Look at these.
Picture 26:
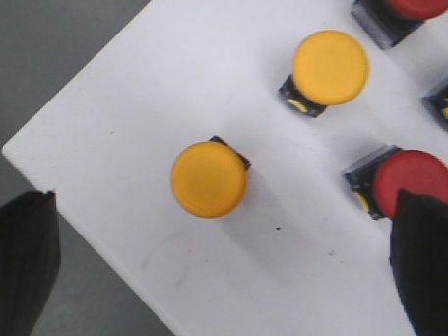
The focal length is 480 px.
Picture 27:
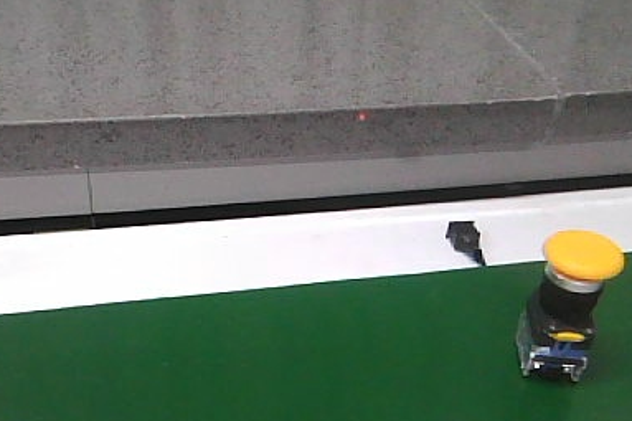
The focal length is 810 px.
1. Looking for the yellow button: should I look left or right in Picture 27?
Right
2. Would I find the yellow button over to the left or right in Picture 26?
Right
